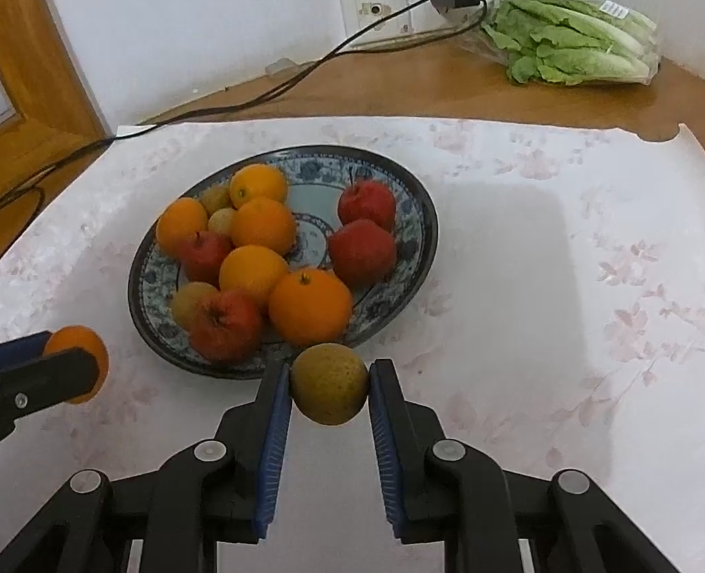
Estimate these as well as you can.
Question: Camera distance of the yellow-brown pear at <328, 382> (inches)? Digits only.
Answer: 4.4

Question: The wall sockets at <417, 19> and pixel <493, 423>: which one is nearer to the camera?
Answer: pixel <493, 423>

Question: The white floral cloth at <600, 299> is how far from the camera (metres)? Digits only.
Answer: 0.180

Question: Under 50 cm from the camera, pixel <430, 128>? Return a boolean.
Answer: true

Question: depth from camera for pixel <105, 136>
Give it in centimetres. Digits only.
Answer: 42.8

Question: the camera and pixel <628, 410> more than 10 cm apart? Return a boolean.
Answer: true

